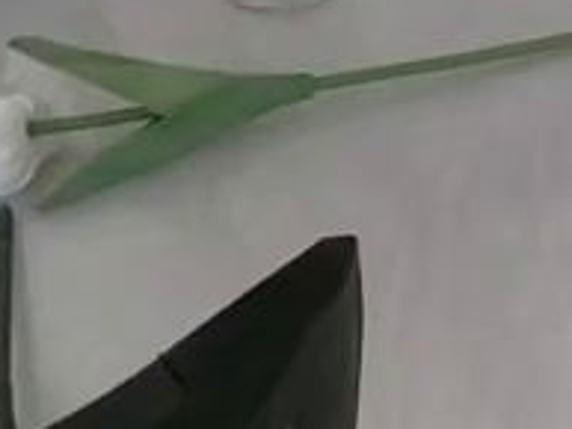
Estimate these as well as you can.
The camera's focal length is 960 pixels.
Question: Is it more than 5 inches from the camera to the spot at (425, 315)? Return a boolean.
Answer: True

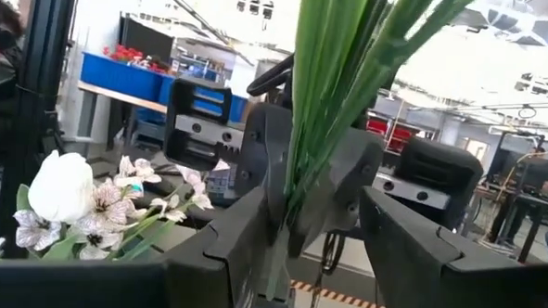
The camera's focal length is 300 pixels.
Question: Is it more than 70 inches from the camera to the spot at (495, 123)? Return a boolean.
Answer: True

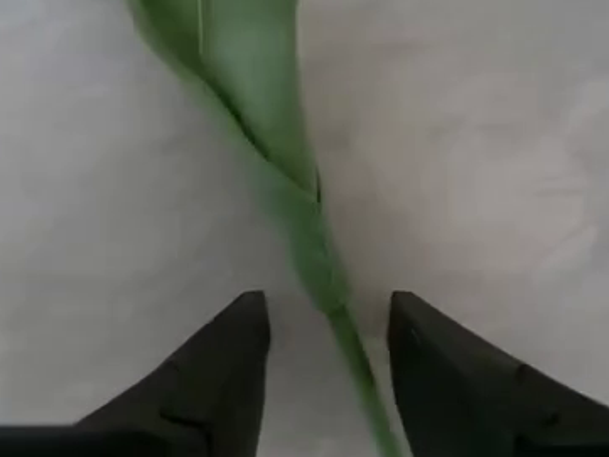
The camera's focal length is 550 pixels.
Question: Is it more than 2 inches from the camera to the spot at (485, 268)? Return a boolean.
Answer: True

